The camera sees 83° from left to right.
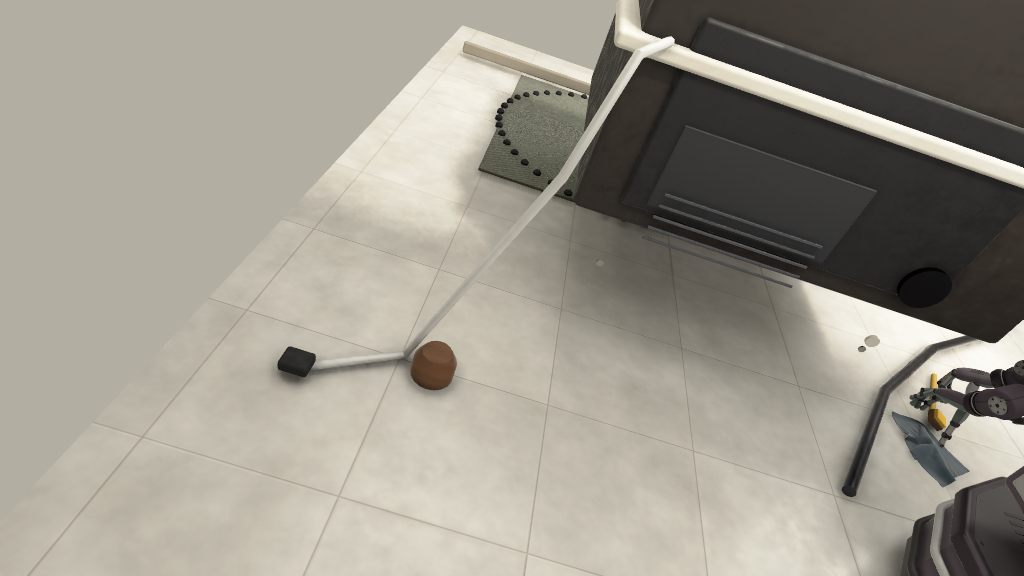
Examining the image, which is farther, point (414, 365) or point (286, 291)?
point (286, 291)

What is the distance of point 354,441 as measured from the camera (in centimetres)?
126.9

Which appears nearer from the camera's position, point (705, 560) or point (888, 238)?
point (705, 560)

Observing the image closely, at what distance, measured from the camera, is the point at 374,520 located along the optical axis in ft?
3.771

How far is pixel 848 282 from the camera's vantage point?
5.016 ft

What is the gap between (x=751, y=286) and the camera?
2.250 metres

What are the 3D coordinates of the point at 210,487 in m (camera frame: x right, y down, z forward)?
(-0.575, 0.381, 1.110)

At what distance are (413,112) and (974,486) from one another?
2.310 metres

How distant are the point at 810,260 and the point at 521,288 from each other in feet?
2.681

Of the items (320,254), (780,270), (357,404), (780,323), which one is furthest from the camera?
(780,323)

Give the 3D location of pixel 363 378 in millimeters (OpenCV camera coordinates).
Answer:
(-358, 218, 1404)

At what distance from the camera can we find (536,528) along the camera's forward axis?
1233 millimetres

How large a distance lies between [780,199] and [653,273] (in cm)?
75.4

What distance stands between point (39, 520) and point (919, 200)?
188.7 centimetres

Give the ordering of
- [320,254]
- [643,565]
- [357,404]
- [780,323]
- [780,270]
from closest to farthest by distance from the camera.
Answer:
[643,565]
[357,404]
[780,270]
[320,254]
[780,323]

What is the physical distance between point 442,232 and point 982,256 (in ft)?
4.883

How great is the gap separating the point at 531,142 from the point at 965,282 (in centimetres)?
170.9

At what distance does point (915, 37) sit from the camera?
3.852ft

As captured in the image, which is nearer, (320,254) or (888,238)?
(888,238)

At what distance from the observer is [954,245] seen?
1.406 metres

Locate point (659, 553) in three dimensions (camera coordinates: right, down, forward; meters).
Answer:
(0.322, 0.579, 1.268)

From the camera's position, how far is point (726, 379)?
1782mm

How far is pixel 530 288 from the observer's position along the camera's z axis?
1.854m
